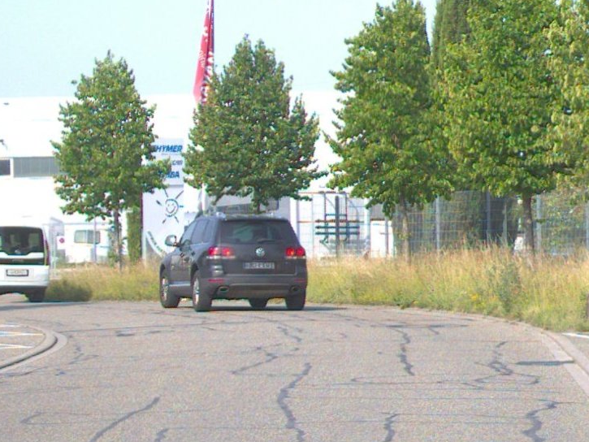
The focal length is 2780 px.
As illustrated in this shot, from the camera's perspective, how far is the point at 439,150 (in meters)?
52.4

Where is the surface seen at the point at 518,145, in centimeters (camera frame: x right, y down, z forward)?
(359, -119, 4452)

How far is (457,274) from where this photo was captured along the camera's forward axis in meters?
48.8

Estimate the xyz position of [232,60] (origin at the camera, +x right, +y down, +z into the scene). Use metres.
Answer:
(-1.53, -3.94, 69.20)

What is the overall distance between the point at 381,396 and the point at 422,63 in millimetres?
28177

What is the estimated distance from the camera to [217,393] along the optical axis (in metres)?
25.6

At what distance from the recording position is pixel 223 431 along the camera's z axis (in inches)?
840

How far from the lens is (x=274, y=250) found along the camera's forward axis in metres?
47.4

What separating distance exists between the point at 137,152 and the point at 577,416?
44.2 metres

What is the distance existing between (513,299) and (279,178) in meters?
16.7

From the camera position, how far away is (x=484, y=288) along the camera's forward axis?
152 ft

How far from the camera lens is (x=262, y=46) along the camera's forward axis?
60443mm

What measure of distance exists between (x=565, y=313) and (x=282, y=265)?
9554 millimetres

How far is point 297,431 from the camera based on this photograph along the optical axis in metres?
21.4

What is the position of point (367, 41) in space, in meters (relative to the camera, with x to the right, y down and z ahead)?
(1.42, -3.44, 53.97)

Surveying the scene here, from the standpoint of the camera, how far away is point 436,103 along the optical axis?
52.9 m
